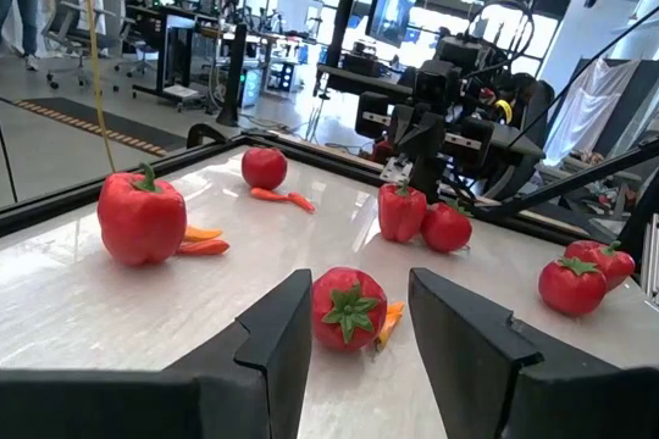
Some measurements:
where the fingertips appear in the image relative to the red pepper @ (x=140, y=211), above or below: below
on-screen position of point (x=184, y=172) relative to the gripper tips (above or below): above
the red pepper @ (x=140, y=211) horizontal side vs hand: left
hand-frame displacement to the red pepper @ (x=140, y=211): left 163 millimeters, down 48 millimeters, forward 218 millimeters
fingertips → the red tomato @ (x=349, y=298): 194 millimeters
